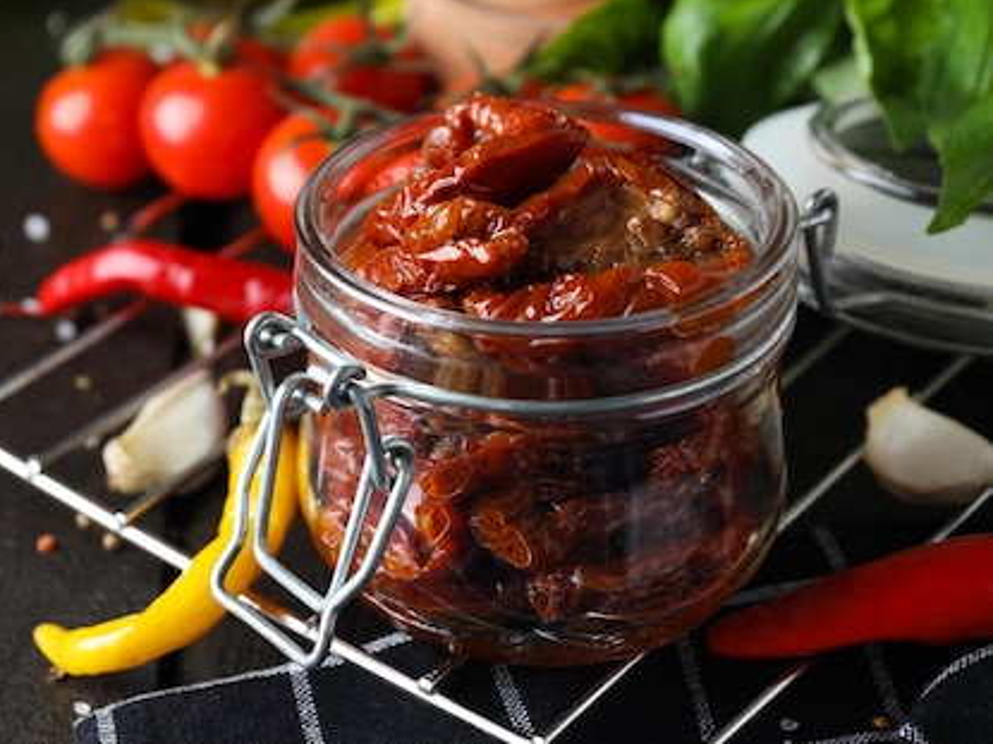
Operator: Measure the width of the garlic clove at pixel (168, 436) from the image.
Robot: ~19 mm.
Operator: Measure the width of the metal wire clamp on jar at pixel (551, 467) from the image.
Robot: ~97 mm.
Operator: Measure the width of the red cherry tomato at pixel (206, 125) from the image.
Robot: ~29 mm.
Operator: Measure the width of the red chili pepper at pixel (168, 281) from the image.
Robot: ~13 mm.
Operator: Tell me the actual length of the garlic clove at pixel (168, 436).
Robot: ~29 mm.
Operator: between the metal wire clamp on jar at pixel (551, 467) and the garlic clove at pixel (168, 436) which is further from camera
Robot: The garlic clove.
